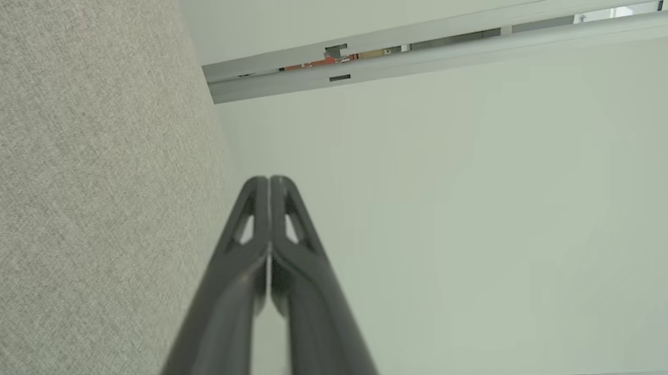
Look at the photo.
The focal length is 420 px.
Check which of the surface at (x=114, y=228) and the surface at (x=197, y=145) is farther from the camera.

surface at (x=197, y=145)

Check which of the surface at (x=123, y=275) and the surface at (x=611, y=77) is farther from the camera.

surface at (x=611, y=77)

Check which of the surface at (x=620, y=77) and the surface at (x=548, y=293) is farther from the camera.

surface at (x=548, y=293)

